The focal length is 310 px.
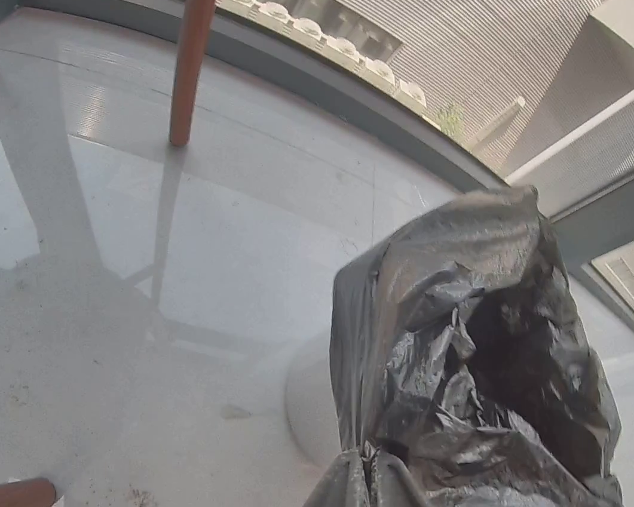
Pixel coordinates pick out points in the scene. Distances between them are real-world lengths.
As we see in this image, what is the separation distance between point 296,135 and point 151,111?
225 millimetres

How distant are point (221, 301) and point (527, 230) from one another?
0.976ft

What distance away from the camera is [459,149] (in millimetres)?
670

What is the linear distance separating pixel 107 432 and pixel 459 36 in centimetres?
76.5

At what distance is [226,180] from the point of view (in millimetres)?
411

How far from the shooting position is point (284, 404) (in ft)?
1.022

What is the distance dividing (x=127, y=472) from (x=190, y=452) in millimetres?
63

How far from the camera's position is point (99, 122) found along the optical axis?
361 millimetres

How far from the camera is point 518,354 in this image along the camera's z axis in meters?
0.194

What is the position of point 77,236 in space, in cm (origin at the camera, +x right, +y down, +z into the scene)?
(-25.7, -2.5, 29.4)

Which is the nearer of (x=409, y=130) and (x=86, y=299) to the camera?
(x=86, y=299)

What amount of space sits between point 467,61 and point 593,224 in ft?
1.937

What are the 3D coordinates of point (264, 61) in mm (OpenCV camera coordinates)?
(-97, -336, 505)

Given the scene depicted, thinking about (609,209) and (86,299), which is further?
(609,209)

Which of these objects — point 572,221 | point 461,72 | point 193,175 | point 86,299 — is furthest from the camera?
point 572,221

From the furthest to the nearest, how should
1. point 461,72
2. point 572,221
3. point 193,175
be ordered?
point 572,221, point 461,72, point 193,175

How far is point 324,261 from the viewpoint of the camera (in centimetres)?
42.3

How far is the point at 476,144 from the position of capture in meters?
0.671

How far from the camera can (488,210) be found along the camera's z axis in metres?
0.143

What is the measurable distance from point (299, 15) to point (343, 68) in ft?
0.438

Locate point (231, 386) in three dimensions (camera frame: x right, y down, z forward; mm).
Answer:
(-91, 134, 298)

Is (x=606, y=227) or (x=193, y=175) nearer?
(x=193, y=175)

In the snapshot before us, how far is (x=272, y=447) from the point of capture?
0.930 ft
